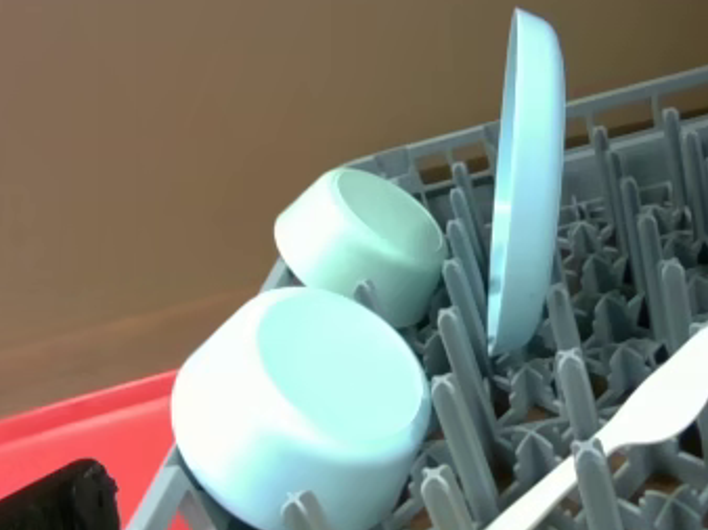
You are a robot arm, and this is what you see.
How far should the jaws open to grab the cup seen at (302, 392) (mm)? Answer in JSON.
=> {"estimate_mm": 106}
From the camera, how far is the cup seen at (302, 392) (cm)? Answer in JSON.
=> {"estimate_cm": 27.6}
